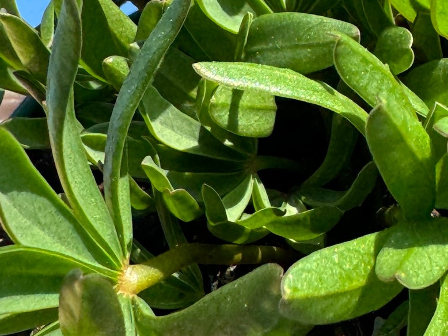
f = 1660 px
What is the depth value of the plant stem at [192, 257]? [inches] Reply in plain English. From the lens, the plant stem at [192, 257] is about 10.2in away.
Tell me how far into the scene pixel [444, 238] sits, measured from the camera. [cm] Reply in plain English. Seen from the camera, pixel [444, 238] lies at a depth of 24.4cm.
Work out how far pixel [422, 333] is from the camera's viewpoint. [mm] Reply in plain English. Pixel [422, 333] appears at a camera distance of 245mm.
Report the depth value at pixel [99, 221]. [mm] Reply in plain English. From where the picture was taken, pixel [99, 221] is about 246mm away.
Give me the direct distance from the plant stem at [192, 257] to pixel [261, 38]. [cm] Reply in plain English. Measured point to point, the plant stem at [192, 257] and pixel [261, 38] are 3.6cm apart.
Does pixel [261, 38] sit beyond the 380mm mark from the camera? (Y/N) N.
